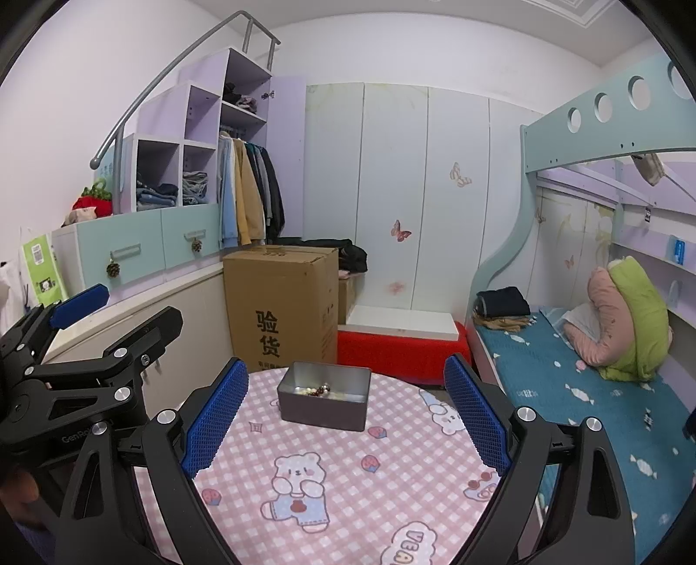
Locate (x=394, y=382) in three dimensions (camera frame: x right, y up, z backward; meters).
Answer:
(0.106, -0.192, -0.527)

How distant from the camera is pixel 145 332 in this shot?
10.8 cm

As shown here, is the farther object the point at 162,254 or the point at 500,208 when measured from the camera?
the point at 500,208

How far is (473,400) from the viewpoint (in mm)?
85

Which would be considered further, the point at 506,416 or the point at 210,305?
the point at 210,305

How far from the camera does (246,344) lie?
3.959 ft

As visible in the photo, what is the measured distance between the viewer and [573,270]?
136.1 centimetres

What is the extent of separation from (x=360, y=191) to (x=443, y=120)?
71.3 cm

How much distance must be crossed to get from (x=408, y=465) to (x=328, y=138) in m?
1.72

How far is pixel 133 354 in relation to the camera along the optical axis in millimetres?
91

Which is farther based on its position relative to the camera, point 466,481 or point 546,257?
point 546,257

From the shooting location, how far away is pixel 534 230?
4.536ft

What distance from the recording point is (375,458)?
344 millimetres

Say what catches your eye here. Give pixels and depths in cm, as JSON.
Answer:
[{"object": "jewelry", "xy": [320, 390], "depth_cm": 47.8}]

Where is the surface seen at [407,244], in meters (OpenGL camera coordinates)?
(0.401, 0.277, -1.631)

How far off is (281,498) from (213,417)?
29.9cm

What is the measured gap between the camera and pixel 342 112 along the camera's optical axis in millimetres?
1447

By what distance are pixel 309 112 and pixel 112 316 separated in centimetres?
160.3
